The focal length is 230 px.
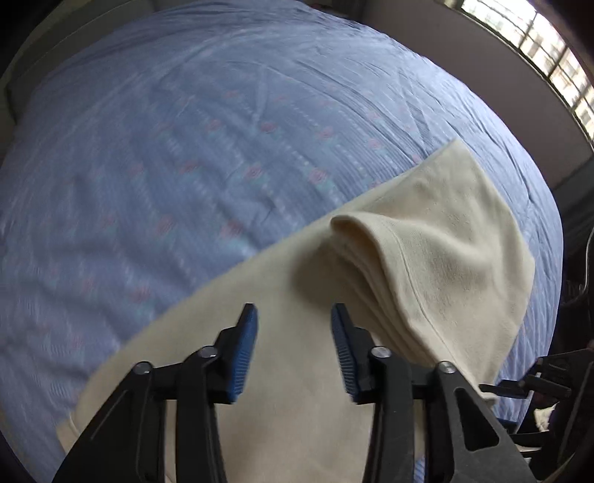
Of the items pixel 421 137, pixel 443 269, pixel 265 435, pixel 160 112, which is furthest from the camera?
pixel 421 137

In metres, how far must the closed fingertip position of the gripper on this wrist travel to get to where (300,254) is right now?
0.07

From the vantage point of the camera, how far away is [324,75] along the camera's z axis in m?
0.31

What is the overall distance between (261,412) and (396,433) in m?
0.13

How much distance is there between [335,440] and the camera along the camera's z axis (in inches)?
5.23

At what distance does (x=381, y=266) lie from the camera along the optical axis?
175 mm

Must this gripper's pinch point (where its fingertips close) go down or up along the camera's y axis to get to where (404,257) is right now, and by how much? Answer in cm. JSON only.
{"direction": "up", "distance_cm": 2.9}

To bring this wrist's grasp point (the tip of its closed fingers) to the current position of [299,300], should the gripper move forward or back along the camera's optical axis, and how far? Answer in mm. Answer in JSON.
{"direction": "forward", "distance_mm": 39}

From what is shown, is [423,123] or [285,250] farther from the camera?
[423,123]

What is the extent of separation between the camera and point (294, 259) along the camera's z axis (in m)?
0.18

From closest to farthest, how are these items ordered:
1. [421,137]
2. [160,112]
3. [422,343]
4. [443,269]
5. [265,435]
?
[265,435]
[422,343]
[443,269]
[160,112]
[421,137]

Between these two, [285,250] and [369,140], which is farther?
[369,140]

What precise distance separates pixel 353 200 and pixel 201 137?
18.5 centimetres

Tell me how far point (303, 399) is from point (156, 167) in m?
0.27

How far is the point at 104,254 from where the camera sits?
171 mm

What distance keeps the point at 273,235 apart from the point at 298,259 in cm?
3.2

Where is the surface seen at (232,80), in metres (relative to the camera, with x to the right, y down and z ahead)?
(-0.094, -0.268, 0.277)

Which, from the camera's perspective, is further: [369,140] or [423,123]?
[423,123]

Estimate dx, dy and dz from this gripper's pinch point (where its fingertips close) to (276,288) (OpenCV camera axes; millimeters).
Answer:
(-12, -7, 40)

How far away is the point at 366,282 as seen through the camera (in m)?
0.18

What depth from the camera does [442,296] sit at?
7.13 inches

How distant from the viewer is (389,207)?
0.21m

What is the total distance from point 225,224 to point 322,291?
0.10m

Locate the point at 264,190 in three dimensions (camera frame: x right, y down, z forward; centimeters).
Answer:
(-2.7, -5.8, 21.1)

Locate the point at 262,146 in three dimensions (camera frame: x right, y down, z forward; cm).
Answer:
(-3.3, -11.3, 22.9)

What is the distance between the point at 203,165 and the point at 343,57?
418 millimetres

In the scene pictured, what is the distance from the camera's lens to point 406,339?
163 mm
